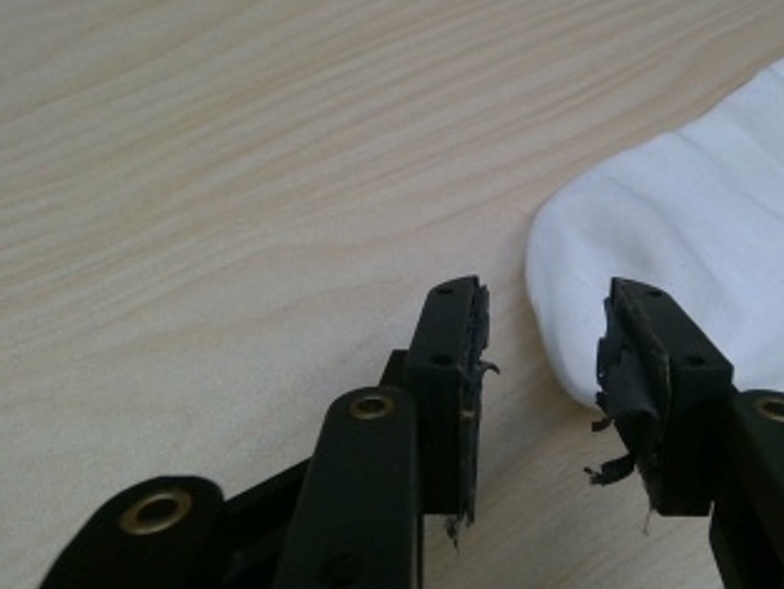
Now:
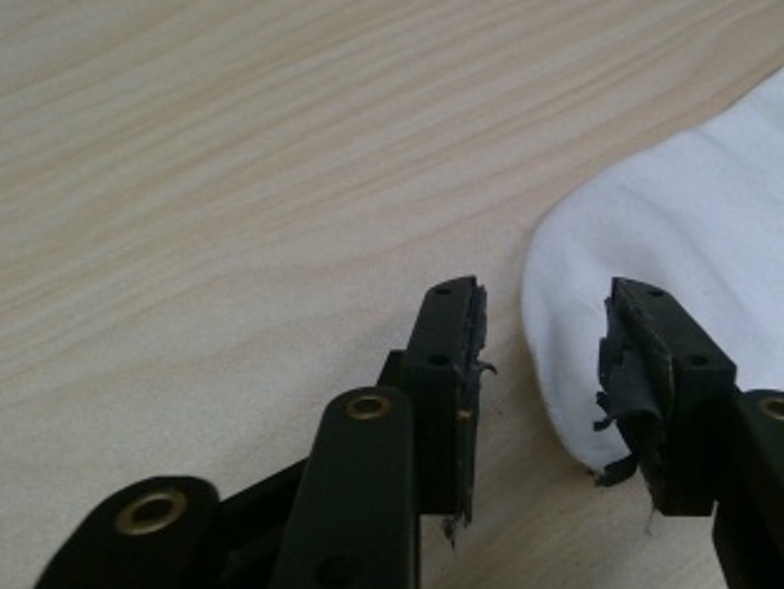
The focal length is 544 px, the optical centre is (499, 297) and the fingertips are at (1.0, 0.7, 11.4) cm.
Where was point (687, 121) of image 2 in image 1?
[668, 124]
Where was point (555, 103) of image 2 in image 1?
[552, 108]
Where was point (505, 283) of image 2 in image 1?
[510, 260]
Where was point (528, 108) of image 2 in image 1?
[528, 112]
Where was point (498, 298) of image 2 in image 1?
[504, 272]
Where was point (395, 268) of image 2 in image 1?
[414, 246]
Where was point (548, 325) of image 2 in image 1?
[550, 294]
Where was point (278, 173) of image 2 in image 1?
[307, 165]
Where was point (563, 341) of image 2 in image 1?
[566, 307]
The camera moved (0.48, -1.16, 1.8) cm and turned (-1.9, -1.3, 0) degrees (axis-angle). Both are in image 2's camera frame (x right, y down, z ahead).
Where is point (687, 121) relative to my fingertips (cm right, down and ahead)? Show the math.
In image 1: (668, 124)
Lens distortion: small
Corrected for the turn = (668, 124) rotated by (1.9, 1.3, 0) degrees = (684, 103)
Parallax in y = 103 − 121 = -18 px
Pixels from centre = 103 − 297 = -194 px
Depth = (focal length × move down − pixels from centre × move ahead) ÷ parallax = (544 × (-1.16) − (-194) × 1.8) ÷ (-18) = (-631.04 − (-349.2)) ÷ (-18) = -281.84 ÷ (-18) = 15.7 cm
Right of the camera = (x − centre x) × depth ÷ focal length = (687 − 499) × 15.7 ÷ 544 = 5.4 cm
Down from the camera = (y − centre y) × depth ÷ focal length = (121 − 297) × 15.7 ÷ 544 = -5.1 cm
From the fingertips = (right, down, depth) − fingertips = (5.4, -5.1, 15.7) − (1.0, 0.7, 11.4) = (4.4, -5.8, 4.3) cm
Would closing now pinch that exact spot? no
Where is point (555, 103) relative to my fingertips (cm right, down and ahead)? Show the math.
In image 1: (552, 108)
Lens distortion: small
Corrected for the turn = (552, 108) rotated by (1.9, 1.3, 0) degrees = (565, 87)
Parallax in y = 87 − 103 = -16 px
Pixels from centre = 87 − 297 = -210 px
Depth = (focal length × move down − pixels from centre × move ahead) ÷ parallax = (544 × (-1.16) − (-210) × 1.8) ÷ (-16) = (-631.04 − (-378)) ÷ (-16) = -253.04 ÷ (-16) = 15.8 cm
Right of the camera = (x − centre x) × depth ÷ focal length = (555 − 499) × 15.8 ÷ 544 = 1.6 cm
Down from the camera = (y − centre y) × depth ÷ focal length = (103 − 297) × 15.8 ÷ 544 = -5.6 cm
From the fingertips = (right, down, depth) − fingertips = (1.6, -5.6, 15.8) − (1.0, 0.7, 11.4) = (0.6, -6.3, 4.4) cm
Would closing now pinch that exact spot? no
